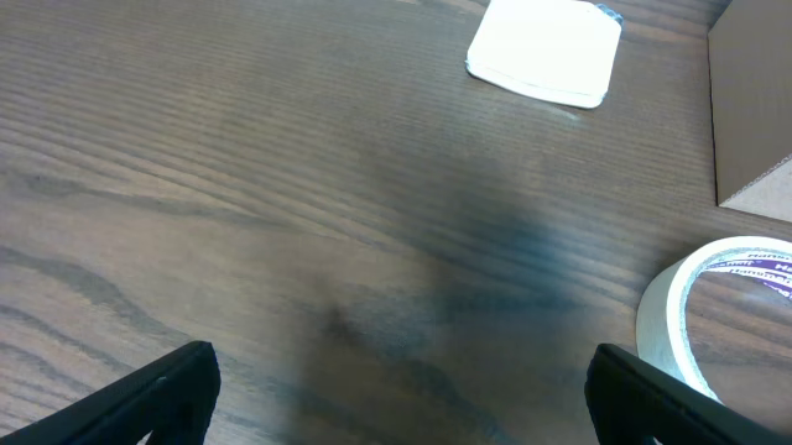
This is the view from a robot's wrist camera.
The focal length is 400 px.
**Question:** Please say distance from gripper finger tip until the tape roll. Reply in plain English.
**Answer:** I estimate 17.1 cm.

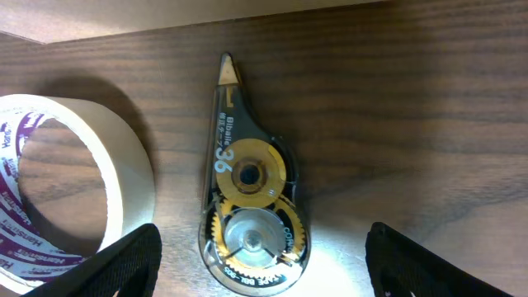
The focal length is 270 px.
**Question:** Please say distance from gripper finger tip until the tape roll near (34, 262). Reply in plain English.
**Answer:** I estimate 11.8 cm.

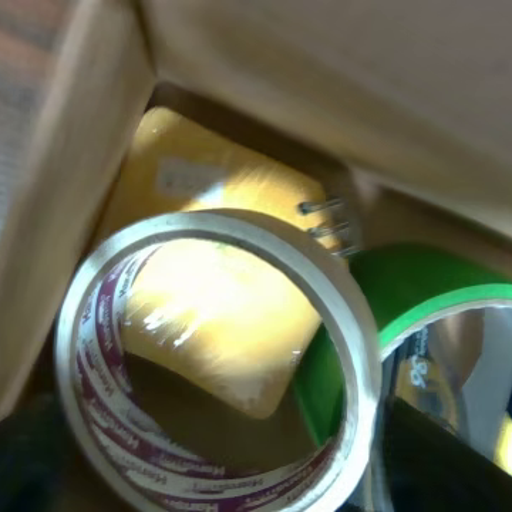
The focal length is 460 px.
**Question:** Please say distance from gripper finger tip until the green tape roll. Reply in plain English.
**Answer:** I estimate 7.6 cm.

